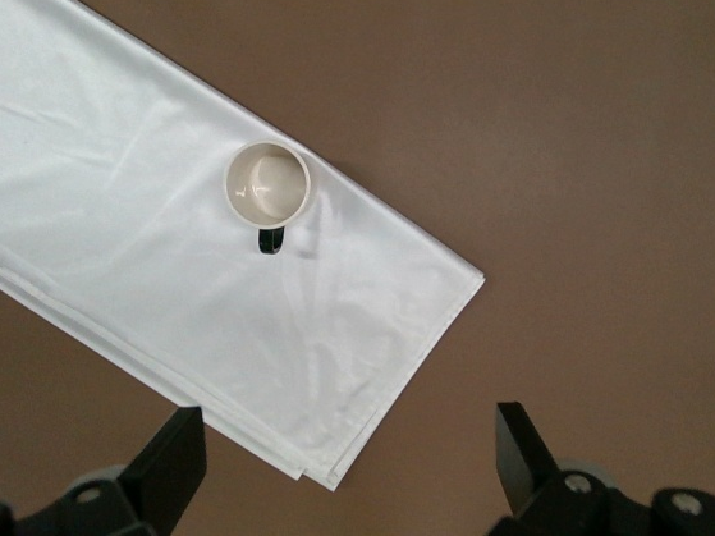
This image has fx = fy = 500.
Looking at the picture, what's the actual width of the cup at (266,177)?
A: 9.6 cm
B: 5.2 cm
A: 9.6 cm
